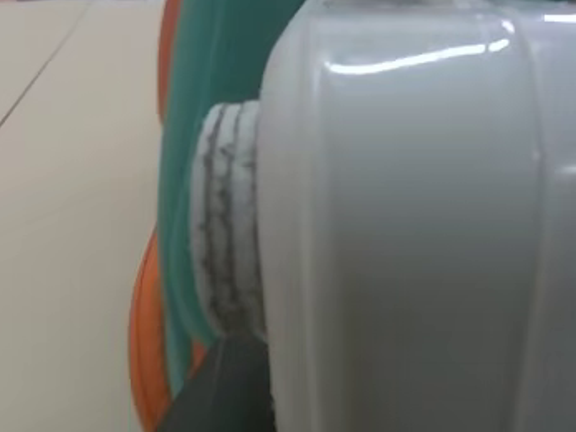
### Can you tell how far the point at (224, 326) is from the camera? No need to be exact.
6 centimeters.

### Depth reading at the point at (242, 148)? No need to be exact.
6 centimeters.

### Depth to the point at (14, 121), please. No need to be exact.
47 centimeters.

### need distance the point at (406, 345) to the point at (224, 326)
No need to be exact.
2 centimeters.

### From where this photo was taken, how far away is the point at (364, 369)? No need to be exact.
6 centimeters.

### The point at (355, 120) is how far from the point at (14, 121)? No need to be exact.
46 centimeters.

